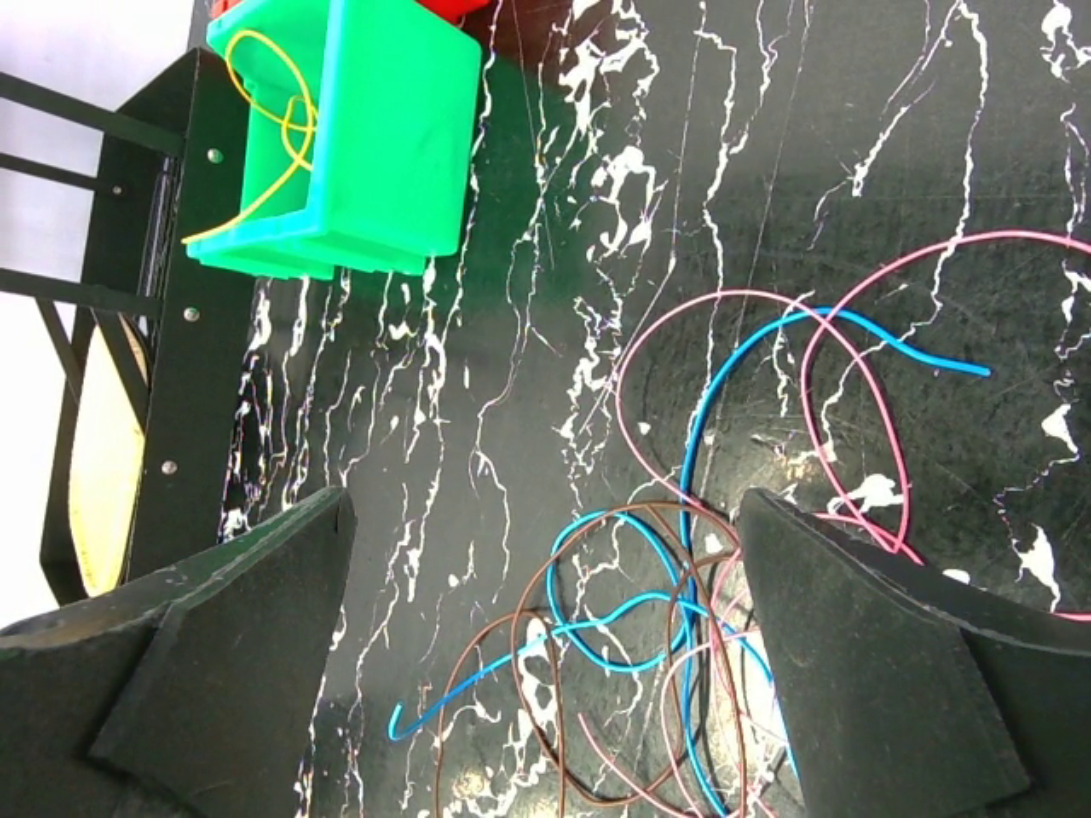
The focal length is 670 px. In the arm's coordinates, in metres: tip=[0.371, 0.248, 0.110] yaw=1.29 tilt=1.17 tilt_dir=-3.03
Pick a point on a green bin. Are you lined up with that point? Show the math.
Green bin: pixel (392, 72)
Spot straight below the gripper: (741, 506)
Gap right in the picture ≈ -0.115 m
Gap up in the picture ≈ 0.181 m
Picture right, in the arm's axes = (cos(yaw), sin(yaw)) = (cos(1.29), sin(1.29)) = (0.277, 0.961)
Picture up, in the arm's axes = (-sin(yaw), cos(yaw)) = (-0.961, 0.277)
Move = gap right × picture right + gap up × picture up = -0.115 × (0.277, 0.961) + 0.181 × (-0.961, 0.277) = (-0.206, -0.060) m
Goal = tip + move = (0.371, 0.248) + (-0.206, -0.060) = (0.165, 0.188) m
Distance to move = √((-0.206)² + (-0.060)²) = 0.215 m
Lined up (within 0.02 m)? 0.215 ≥ 0.02, so no
